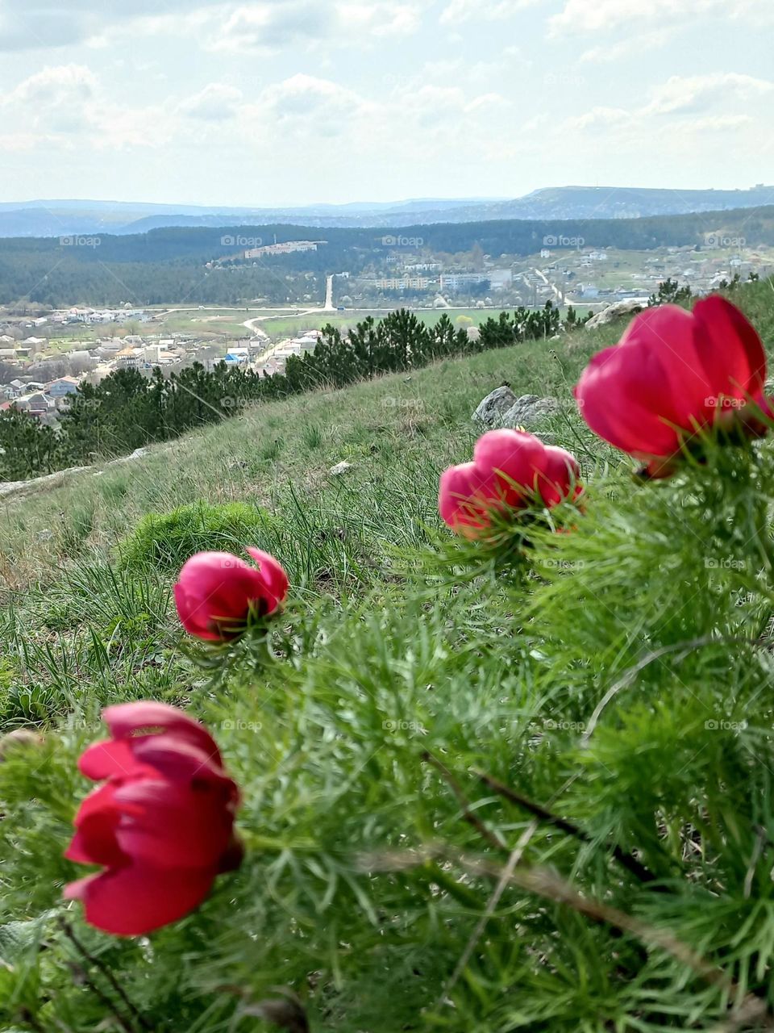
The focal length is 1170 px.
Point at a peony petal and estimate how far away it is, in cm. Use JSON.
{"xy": [139, 897], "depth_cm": 34.0}
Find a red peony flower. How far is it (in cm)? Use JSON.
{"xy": [153, 820], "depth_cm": 34.3}
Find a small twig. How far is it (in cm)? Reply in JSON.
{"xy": [568, 827], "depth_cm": 37.8}
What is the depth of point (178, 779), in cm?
34.8
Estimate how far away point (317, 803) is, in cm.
34.2
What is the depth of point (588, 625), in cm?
42.9
